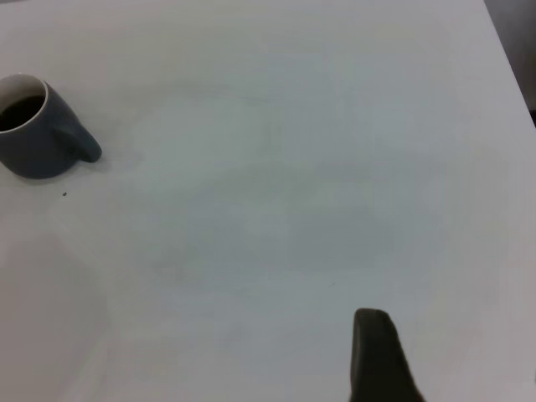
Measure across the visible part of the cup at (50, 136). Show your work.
Physical size: about 10.1 cm
Edges: (50, 87), (50, 177)
Size in the image = 177 - 87 = 90 px
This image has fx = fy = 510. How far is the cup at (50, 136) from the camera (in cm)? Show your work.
Depth = focal length * physical size / size in the image = 510 * 10.1 / 90 = 57.2 cm
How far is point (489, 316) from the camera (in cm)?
46.7
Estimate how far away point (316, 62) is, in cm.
63.3
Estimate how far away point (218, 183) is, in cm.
55.6
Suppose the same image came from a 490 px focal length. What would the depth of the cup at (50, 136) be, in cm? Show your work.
Depth = focal length * physical size / size in the image = 490 * 10.1 / 90 = 55.0 cm
